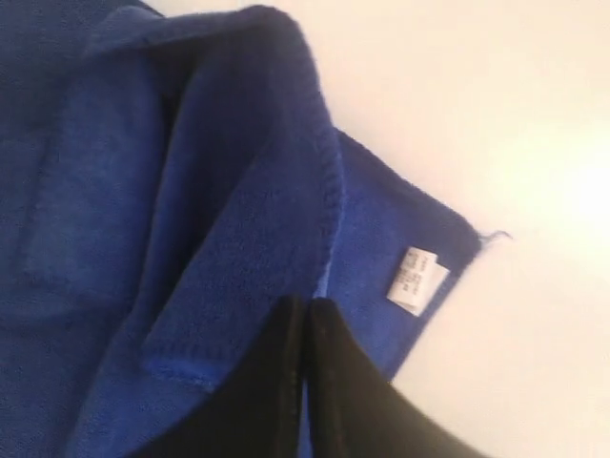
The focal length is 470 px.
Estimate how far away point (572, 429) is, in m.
0.217
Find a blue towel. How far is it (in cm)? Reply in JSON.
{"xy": [183, 185], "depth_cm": 19.3}
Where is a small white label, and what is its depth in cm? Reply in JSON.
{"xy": [420, 277], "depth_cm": 21.1}
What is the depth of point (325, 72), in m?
0.217
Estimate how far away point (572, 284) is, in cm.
22.1
